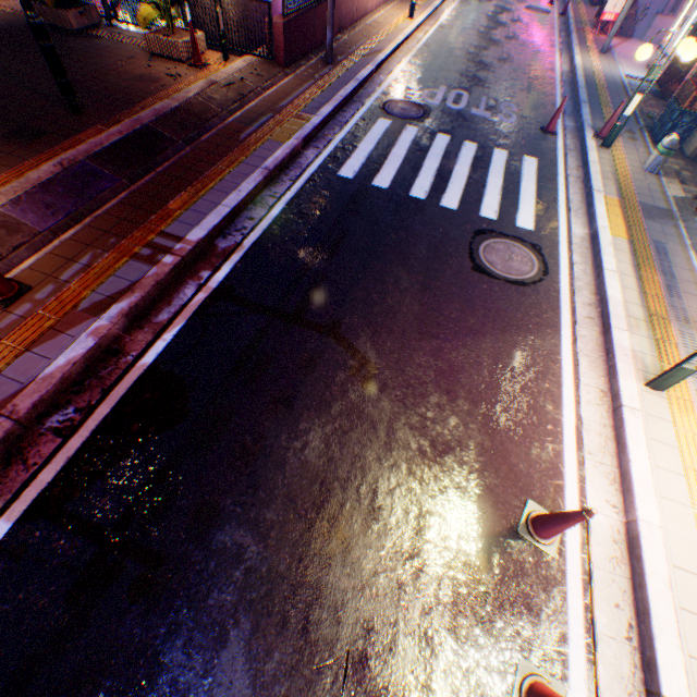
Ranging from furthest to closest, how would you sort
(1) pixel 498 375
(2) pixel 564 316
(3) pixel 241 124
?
(3) pixel 241 124 > (2) pixel 564 316 > (1) pixel 498 375

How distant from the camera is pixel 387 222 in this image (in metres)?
6.44

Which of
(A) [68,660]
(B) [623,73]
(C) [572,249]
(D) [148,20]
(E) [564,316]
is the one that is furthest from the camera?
(B) [623,73]

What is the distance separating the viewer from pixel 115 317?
436 centimetres

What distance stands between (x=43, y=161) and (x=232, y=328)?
4.64 metres

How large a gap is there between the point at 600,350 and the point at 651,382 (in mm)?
787

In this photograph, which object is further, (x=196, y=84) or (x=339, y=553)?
(x=196, y=84)

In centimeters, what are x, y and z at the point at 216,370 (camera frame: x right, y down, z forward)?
(-163, 28, 430)

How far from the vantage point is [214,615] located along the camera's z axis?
9.68 ft

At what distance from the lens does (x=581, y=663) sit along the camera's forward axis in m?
3.01

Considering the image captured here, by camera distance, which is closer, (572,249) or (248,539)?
(248,539)

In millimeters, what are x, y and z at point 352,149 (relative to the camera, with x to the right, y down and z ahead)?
(87, -4516, 7918)

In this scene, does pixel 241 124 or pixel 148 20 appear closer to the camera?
pixel 241 124

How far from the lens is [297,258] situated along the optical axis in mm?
5629

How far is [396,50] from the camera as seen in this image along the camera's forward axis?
12.3 meters

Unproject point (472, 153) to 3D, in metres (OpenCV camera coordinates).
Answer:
(2.99, -4.72, 8.42)

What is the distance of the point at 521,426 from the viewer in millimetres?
4273

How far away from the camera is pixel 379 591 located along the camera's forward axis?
316 cm

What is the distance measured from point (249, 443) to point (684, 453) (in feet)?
16.3

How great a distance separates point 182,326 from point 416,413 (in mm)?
3250

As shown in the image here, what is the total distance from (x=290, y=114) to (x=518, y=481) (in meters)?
8.76

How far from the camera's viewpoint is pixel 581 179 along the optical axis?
8156 mm

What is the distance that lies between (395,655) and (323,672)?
606 millimetres
